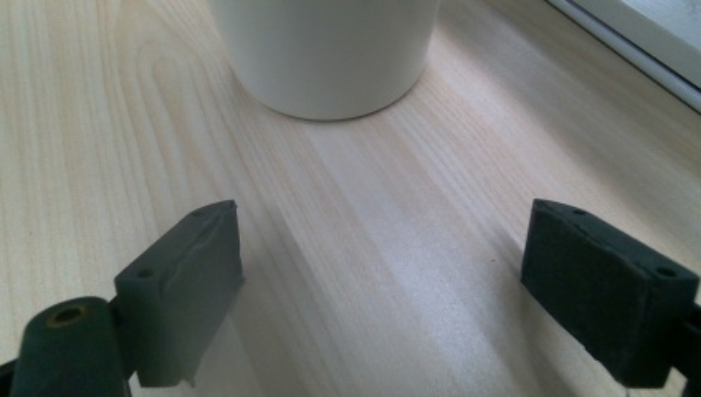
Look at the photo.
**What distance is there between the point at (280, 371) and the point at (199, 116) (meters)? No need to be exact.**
0.09 m

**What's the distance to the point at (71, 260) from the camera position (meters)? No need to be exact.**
0.11 m

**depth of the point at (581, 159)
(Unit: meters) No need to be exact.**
0.12 m

